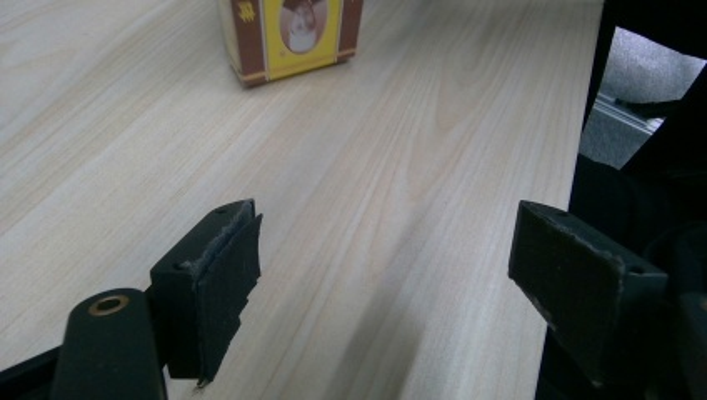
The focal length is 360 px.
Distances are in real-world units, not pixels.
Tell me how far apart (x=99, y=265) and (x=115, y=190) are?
29 mm

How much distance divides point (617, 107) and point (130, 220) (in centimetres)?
142.4

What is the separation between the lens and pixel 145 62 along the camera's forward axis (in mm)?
167

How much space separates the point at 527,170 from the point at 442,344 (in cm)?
9.6

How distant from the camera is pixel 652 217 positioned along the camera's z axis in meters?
0.267

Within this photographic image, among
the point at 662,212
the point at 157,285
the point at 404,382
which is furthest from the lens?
the point at 662,212

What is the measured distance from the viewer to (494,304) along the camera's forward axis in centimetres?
13.9

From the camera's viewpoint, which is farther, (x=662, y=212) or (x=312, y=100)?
(x=662, y=212)

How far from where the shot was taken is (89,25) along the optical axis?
6.79 inches

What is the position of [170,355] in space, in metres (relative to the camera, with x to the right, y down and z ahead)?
(-0.034, 0.030, 0.068)

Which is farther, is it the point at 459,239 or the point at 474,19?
the point at 474,19

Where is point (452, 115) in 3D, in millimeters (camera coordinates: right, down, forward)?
(51, -42, 183)

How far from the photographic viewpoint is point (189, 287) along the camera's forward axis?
0.209 feet

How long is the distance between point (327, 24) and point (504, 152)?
0.104 m

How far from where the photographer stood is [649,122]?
1147 millimetres

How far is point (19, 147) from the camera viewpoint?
0.137 metres

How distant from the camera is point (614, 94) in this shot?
1.187 metres

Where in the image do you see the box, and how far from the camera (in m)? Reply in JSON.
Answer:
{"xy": [287, 39], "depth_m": 0.157}
